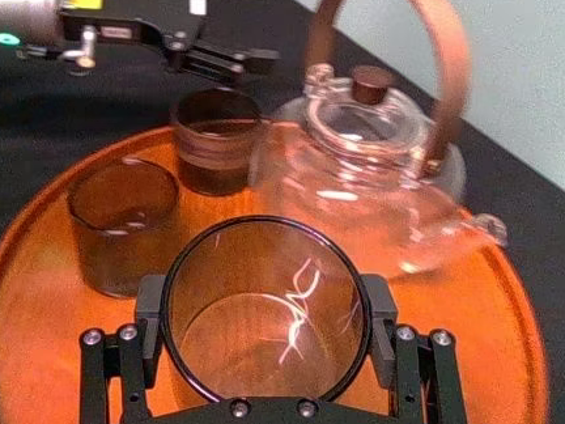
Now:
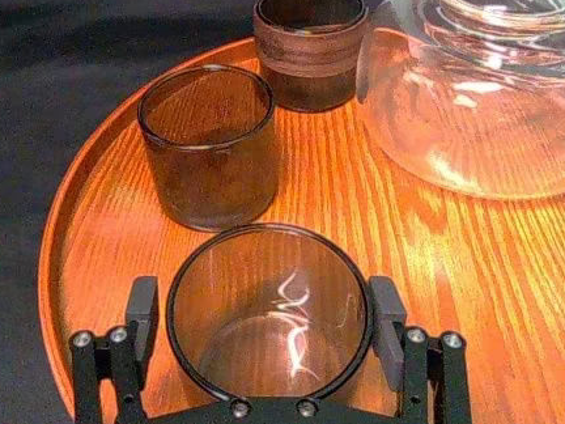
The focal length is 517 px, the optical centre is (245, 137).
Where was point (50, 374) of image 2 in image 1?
out of view
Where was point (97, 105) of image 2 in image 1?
[30, 178]
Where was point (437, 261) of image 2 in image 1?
hidden
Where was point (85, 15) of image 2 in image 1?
[24, 89]
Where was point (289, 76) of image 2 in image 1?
[197, 167]
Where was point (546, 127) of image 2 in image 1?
[381, 227]
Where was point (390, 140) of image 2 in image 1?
hidden
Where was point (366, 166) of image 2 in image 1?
hidden
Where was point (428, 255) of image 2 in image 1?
hidden
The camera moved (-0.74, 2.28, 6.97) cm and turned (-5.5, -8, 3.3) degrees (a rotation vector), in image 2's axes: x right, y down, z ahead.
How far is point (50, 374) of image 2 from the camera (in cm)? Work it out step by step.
In image 1: out of view, so can't triangulate
Depth ≈ 21.4 cm
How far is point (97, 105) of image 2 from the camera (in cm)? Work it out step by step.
In image 1: (30, 178)
Lens distortion: small
Corrected for the turn = (30, 178) rotated by (5.5, 8, -3.3) degrees = (112, 137)
Disparity in y = 137 − 105 = 32 px
Pixels from centre = 137 − 137 = 0 px
Depth = (focal length × move down − pixels from centre × move ahead) ÷ disparity = (517 × 2.28 − 0 × 6.97) ÷ 32 = (1178.76 − 0) ÷ 32 = 1178.76 ÷ 32 = 36.8 cm
